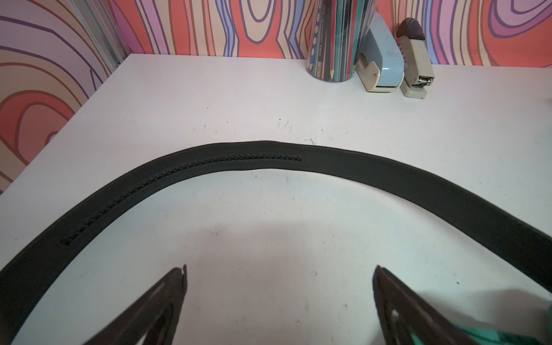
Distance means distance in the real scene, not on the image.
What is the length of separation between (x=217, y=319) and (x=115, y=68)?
0.432m

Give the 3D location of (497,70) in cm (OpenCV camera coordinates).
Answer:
(43.2, -18.6, 37.2)

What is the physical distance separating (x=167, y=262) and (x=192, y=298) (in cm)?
3.5

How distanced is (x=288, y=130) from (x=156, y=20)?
31.4 centimetres

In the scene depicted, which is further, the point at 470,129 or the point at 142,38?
the point at 142,38

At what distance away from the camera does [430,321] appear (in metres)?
0.061

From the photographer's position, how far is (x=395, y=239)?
175 millimetres

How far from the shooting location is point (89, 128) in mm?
242

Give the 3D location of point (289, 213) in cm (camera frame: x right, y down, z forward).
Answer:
(1.3, 3.7, 18.5)

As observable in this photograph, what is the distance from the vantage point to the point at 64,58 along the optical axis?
27.9 cm

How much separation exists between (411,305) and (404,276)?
4.39 inches

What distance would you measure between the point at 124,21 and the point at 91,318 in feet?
1.381

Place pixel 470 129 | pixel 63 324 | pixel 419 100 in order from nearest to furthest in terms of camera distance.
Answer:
pixel 63 324
pixel 470 129
pixel 419 100

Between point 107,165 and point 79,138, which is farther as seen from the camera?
point 79,138

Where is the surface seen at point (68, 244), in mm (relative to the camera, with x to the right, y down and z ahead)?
(-161, 53, 152)

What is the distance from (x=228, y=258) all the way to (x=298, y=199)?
0.082 meters

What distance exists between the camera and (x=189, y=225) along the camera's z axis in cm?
17.6

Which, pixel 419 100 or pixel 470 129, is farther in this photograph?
pixel 419 100

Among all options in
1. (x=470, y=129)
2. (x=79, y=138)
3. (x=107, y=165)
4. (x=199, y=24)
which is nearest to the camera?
(x=107, y=165)

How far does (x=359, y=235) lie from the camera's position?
176 mm

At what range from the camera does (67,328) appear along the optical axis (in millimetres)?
132

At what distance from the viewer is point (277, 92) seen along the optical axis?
0.983 ft

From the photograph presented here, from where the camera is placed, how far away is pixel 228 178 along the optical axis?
206 millimetres
